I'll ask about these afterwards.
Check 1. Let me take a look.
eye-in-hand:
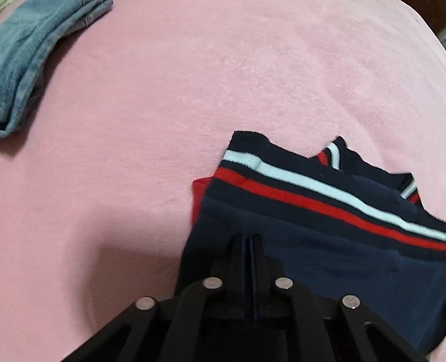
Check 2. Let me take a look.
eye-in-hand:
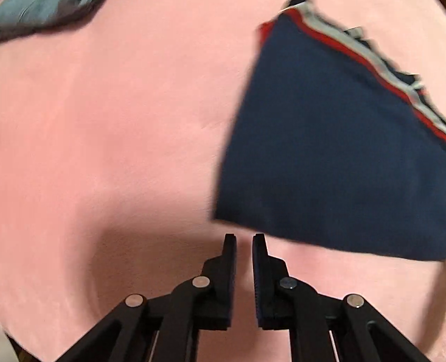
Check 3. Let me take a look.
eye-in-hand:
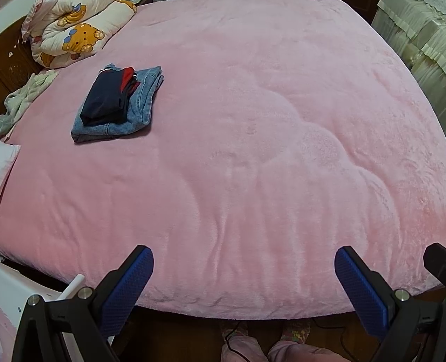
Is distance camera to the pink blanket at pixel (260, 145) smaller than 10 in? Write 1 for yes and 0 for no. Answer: 0
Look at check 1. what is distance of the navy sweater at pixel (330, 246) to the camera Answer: 5.1 in
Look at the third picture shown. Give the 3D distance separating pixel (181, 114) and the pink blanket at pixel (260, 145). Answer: 9.0 in
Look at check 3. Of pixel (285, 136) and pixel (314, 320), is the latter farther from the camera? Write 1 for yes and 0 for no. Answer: 1
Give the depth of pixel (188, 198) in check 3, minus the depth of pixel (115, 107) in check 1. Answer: 11.1 in
